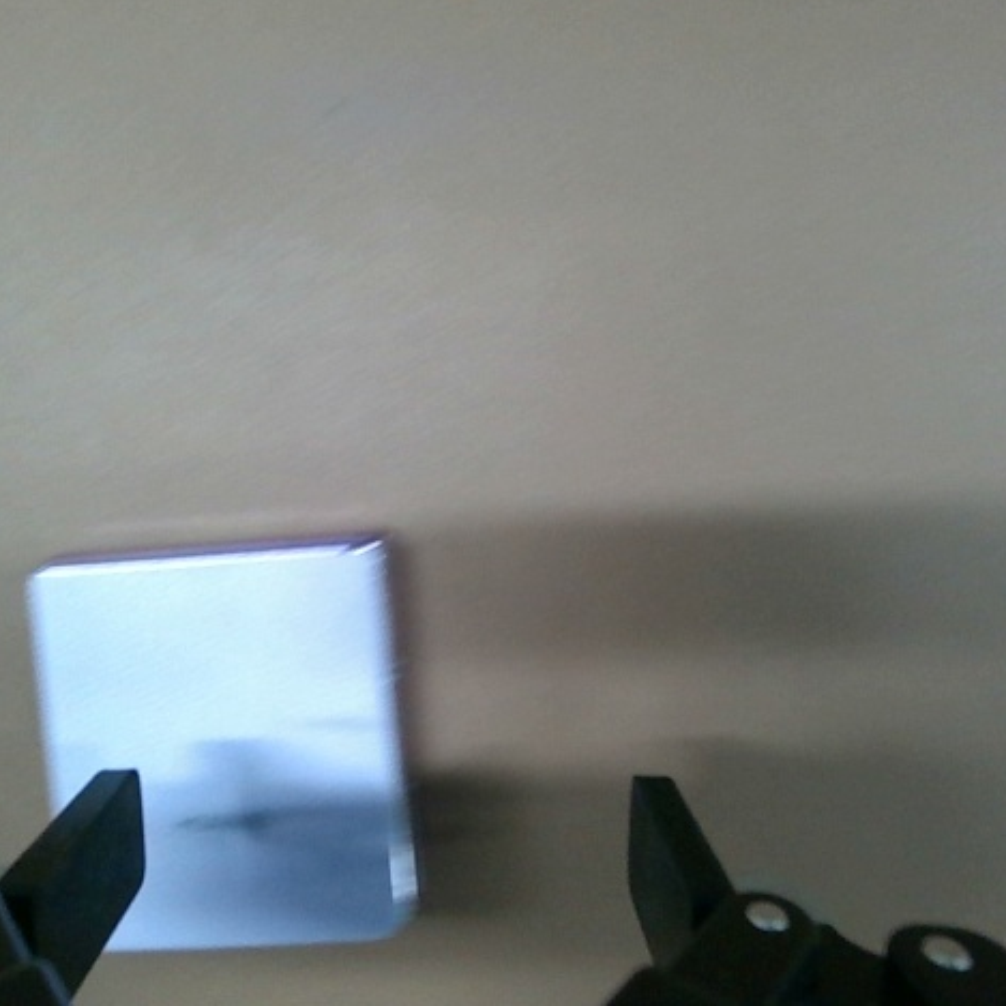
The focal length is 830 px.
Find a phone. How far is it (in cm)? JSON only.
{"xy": [222, 672], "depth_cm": 17.3}
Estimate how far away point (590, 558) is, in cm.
17.9
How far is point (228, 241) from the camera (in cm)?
18.2
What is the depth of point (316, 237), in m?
0.18
